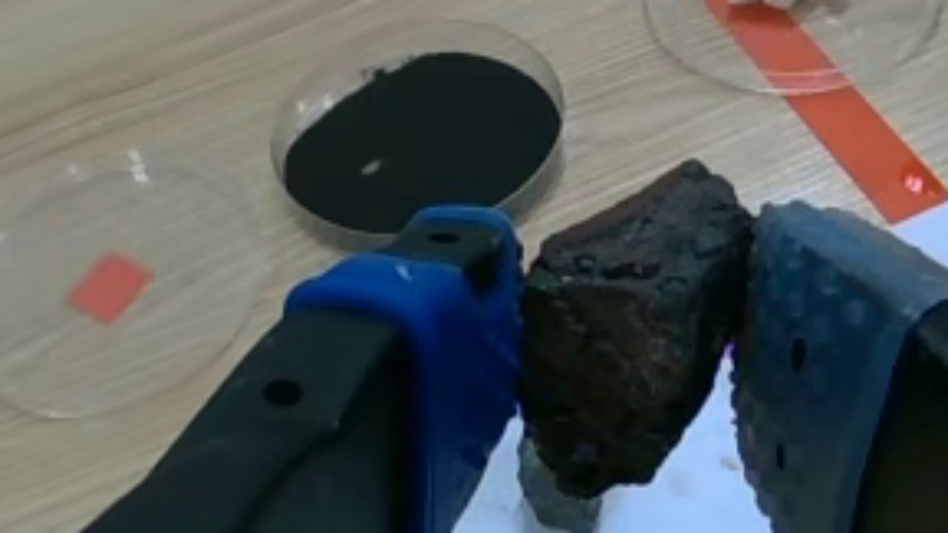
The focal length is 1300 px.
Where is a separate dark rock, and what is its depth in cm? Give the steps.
Location: (636, 291)
Edges: (527, 283), (714, 365)
Apparent size = √((714 - 527)² + (365 - 283)²) = 204 px
Physical size ≈ 2.3 cm
Distance from the camera = focal length × physical size / apparent size = 1300 × 2.3 / 204 = 14.7 cm
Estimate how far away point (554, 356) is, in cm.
14.6
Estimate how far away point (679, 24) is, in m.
0.408
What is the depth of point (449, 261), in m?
0.127
